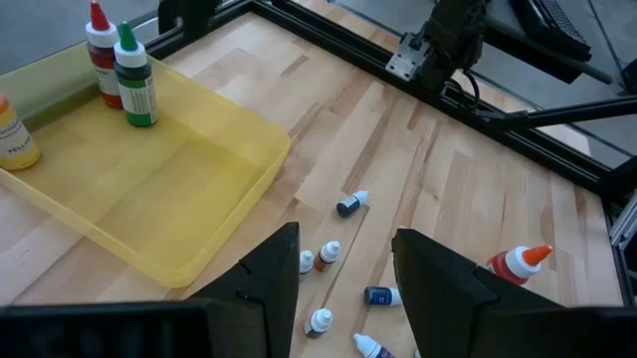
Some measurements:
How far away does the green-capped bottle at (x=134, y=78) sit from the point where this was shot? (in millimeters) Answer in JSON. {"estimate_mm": 330}
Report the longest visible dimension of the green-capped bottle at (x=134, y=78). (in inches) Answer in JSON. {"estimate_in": 4.6}
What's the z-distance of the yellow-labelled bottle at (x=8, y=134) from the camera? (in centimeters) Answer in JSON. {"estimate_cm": 28.2}
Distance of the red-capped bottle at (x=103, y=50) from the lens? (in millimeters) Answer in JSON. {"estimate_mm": 327}
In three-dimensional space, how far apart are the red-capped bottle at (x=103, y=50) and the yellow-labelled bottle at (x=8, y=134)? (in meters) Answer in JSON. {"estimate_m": 0.116}
